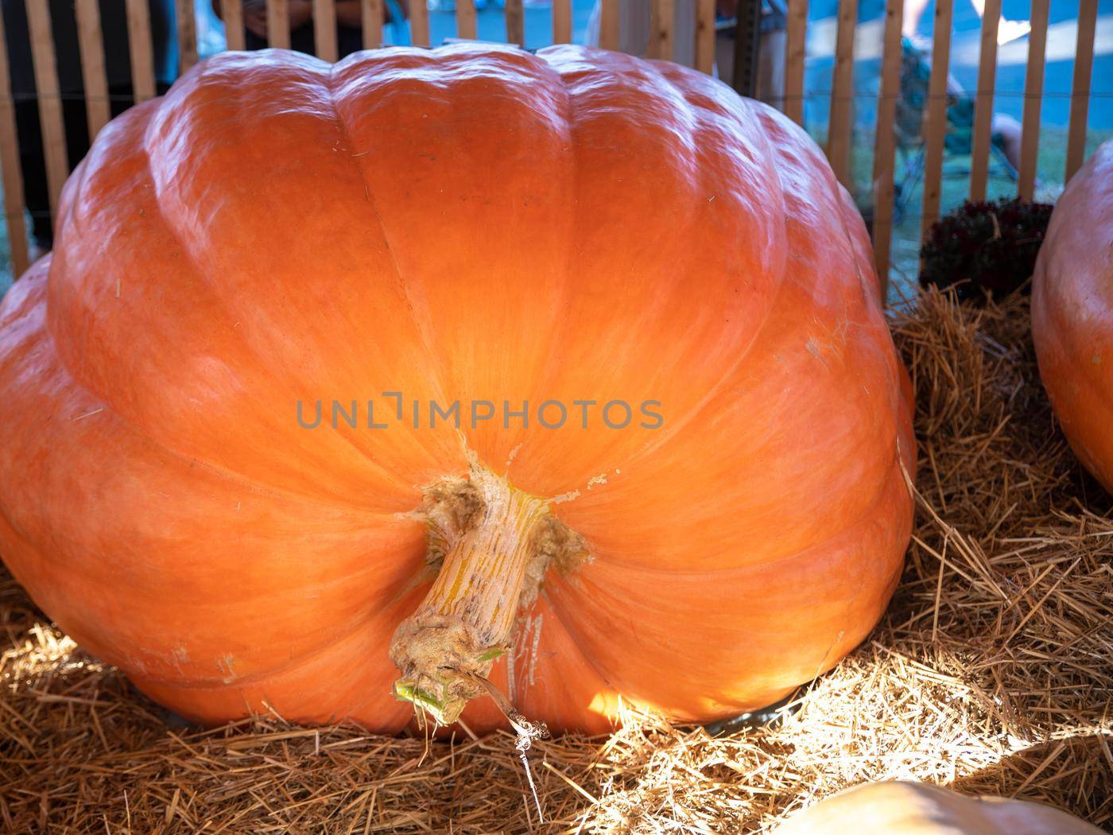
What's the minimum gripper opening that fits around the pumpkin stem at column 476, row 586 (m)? 0.12 m.
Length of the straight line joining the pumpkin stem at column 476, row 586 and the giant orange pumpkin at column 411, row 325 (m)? 0.29 m.
